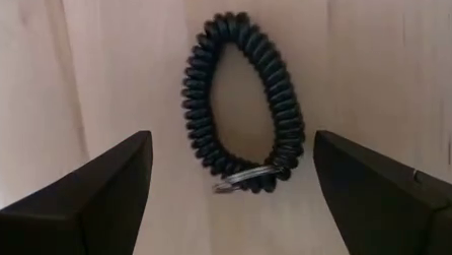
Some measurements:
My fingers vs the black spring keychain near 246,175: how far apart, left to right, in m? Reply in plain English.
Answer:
Measured sideways from the fingers, the position of the black spring keychain near 246,175 is 0.004 m to the right.
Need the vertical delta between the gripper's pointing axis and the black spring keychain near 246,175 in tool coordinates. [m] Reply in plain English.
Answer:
The up/down offset of the black spring keychain near 246,175 from the tool axis, in the tool frame, is 0.008 m down.
